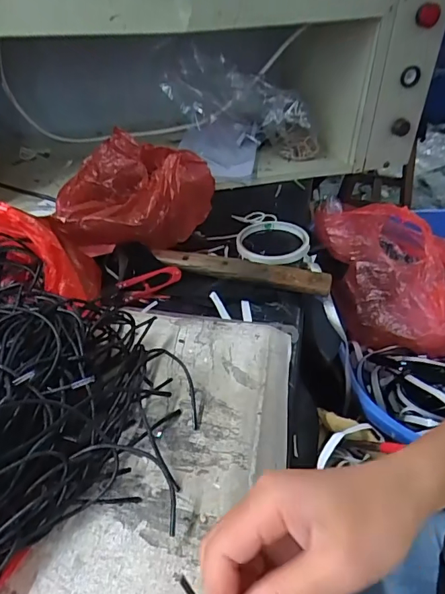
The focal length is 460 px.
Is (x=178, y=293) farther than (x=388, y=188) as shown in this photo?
No

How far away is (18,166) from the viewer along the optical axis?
743mm

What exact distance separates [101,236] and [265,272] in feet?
0.57

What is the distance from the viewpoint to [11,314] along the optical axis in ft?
1.19

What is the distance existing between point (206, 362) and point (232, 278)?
0.14 m

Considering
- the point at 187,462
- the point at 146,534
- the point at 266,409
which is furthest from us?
the point at 266,409

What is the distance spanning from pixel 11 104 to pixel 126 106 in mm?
188

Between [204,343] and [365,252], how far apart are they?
38.2 centimetres

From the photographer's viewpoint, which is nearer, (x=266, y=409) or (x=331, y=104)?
(x=266, y=409)

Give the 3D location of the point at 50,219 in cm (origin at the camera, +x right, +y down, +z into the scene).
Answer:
(-17.7, -8.0, 47.3)

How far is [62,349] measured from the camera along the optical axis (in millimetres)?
316

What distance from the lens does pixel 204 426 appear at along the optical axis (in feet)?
1.06

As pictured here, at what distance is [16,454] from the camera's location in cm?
26.1

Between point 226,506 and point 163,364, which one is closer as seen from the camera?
point 226,506

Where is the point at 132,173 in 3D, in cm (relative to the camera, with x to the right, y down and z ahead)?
(-11.6, -16.0, 59.6)

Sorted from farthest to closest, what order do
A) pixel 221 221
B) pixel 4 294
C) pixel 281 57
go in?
pixel 281 57 → pixel 221 221 → pixel 4 294

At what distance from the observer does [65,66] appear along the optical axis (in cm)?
66.4

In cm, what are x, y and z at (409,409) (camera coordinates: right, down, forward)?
(22.3, 13.4, 54.8)

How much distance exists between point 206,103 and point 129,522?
583 millimetres

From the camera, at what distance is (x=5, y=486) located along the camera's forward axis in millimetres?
252

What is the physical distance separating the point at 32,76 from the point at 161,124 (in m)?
0.23

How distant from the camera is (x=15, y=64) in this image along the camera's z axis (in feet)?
2.12

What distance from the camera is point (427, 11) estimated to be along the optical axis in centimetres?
58.9
